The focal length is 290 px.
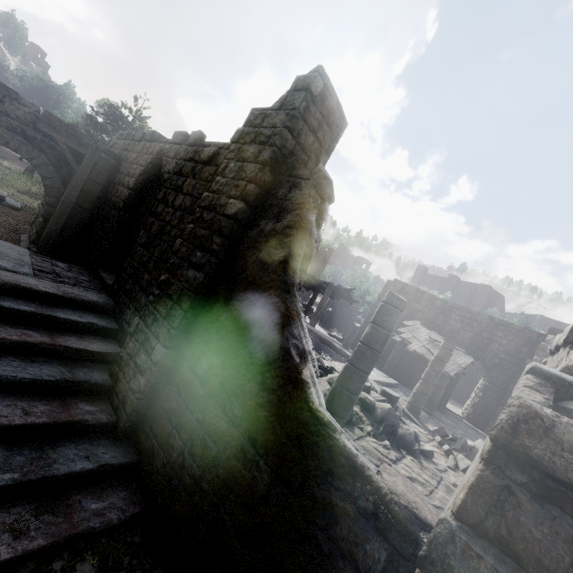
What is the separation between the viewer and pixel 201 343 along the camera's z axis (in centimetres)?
482

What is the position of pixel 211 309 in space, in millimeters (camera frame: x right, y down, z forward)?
(-1309, 400, 5016)

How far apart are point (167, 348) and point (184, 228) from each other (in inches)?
109

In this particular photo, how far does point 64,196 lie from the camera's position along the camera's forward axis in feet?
29.4

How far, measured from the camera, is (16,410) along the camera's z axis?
4227 mm

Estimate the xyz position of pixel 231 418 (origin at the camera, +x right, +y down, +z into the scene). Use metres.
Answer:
(-0.77, 1.86, 4.03)

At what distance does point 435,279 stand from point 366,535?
46.4 metres

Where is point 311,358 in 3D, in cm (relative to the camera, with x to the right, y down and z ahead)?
(37, 109, 432)

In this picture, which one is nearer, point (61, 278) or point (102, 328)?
point (102, 328)

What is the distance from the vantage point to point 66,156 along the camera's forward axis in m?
8.64

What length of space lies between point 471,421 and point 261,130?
2083 cm

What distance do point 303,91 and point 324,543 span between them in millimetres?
6235

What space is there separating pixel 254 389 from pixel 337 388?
112 inches

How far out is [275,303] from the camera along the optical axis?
13.6 ft

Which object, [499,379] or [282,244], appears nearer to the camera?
[282,244]

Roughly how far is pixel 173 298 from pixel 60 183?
7789 millimetres

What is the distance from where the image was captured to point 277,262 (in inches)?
172

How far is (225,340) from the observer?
178 inches

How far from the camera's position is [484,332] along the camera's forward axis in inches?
746

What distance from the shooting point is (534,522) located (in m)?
1.85

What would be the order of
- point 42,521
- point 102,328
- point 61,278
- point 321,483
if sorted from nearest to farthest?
point 321,483, point 42,521, point 102,328, point 61,278

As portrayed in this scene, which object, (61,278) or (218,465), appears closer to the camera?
(218,465)

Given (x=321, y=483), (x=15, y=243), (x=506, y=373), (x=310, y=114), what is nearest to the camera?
(x=321, y=483)
